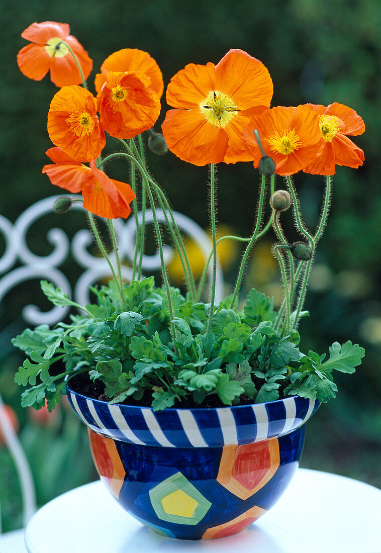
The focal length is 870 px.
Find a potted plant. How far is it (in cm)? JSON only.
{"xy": [164, 343], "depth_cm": 90.7}
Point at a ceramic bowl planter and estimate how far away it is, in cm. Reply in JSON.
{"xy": [195, 461], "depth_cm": 85.1}
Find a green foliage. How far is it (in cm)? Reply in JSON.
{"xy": [176, 360], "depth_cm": 85.8}
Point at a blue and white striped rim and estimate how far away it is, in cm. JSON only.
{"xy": [192, 421], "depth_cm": 82.6}
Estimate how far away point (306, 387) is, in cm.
87.2
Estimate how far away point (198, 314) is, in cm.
95.9
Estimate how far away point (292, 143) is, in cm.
83.2
